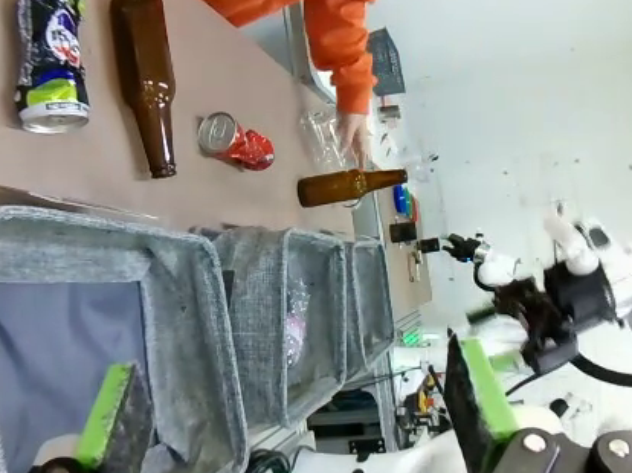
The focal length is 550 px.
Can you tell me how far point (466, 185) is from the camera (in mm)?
3691

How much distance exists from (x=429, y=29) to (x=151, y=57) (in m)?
3.030

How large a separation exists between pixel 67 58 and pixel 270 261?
286 millimetres

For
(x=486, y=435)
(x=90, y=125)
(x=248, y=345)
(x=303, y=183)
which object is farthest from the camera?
(x=303, y=183)

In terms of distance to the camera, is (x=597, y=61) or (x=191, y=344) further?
(x=597, y=61)

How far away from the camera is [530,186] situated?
3554mm

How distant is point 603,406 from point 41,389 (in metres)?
3.675

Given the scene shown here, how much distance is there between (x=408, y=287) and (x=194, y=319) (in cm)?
214.3

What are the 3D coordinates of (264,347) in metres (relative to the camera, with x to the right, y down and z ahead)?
(-0.052, 0.114, 0.560)

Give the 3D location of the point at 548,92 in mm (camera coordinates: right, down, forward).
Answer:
(1618, -977, 3500)

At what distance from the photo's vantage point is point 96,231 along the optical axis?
38.1 cm

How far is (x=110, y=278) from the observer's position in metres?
0.457

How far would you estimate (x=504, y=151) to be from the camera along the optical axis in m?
3.609

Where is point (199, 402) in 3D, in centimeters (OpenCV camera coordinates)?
(-11.1, 16.1, 51.0)

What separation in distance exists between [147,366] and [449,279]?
130.57 inches

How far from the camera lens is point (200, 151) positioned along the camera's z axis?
0.663 meters

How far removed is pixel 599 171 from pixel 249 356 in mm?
3511

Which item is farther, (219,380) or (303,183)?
(303,183)

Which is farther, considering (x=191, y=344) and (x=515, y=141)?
(x=515, y=141)

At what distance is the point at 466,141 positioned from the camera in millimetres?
3691

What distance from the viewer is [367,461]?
3.424 ft

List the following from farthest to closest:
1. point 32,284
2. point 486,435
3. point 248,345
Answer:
point 248,345, point 32,284, point 486,435

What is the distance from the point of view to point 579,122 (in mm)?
3438
